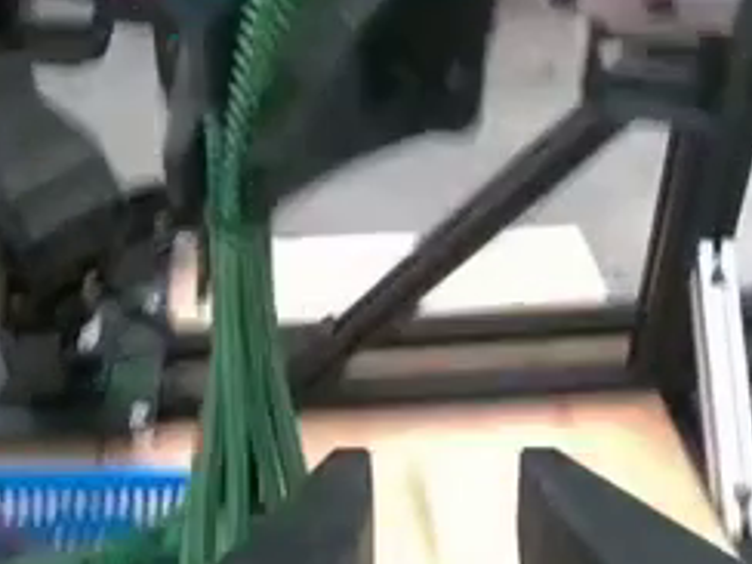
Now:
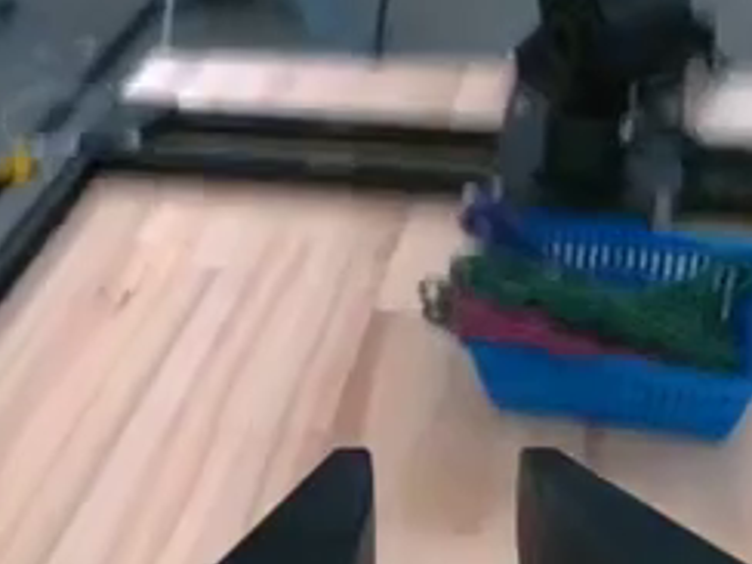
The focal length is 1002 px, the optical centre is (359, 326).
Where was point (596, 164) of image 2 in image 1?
[57, 382]
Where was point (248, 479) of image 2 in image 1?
out of view
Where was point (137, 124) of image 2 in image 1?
out of view
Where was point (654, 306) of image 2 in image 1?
out of view
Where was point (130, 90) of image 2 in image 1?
out of view
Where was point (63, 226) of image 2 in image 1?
out of view
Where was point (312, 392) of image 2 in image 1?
out of view
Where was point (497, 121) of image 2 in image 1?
out of view
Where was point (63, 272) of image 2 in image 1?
out of view
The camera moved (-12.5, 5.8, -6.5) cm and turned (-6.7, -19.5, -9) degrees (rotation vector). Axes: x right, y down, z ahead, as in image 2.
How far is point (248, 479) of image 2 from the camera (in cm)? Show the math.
Match in image 1: out of view, so can't triangulate
Estimated depth ≈ 53.5 cm
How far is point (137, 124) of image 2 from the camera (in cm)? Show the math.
Match in image 1: out of view, so can't triangulate
Estimated depth ≈ 77.8 cm
